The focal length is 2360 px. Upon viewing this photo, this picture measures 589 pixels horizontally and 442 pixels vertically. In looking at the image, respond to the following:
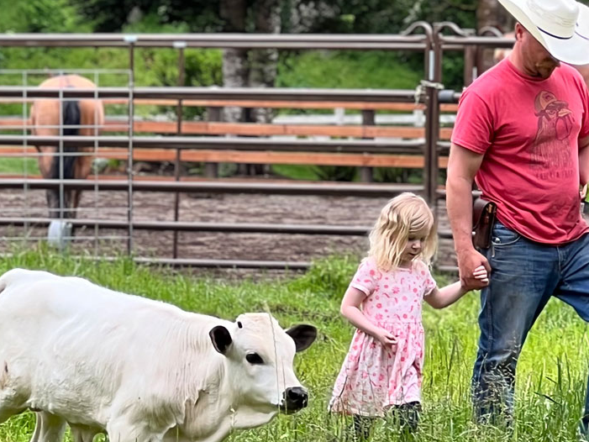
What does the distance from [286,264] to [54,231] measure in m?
1.94

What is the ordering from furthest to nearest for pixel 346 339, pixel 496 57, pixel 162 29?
pixel 162 29, pixel 496 57, pixel 346 339

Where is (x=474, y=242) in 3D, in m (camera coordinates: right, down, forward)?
(0.74, 0.09, 9.71)

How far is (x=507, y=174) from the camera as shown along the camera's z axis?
942 centimetres

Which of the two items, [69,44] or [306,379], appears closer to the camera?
[306,379]

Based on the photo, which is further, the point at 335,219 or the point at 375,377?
the point at 335,219

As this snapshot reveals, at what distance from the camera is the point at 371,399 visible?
9143mm

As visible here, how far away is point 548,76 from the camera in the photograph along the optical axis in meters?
9.31

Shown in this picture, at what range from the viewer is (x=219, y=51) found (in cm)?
4732

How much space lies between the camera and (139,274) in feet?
51.9

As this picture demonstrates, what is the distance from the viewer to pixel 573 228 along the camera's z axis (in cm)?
955

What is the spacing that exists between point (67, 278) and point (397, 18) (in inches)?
1339

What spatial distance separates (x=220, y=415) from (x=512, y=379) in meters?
1.92

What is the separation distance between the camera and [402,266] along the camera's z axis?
365 inches

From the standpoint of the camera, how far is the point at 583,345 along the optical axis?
41.0 ft

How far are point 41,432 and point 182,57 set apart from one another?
11.3 m

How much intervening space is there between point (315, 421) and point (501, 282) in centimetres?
99

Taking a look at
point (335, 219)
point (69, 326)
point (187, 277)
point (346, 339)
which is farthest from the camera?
point (335, 219)

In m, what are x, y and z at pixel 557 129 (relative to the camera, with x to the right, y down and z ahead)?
(1.04, -0.36, 9.30)

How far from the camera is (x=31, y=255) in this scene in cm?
1533

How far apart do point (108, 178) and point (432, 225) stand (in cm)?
1571

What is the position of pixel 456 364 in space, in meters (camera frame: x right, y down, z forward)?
(0.79, 0.70, 11.47)

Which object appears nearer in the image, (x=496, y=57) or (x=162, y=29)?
(x=496, y=57)
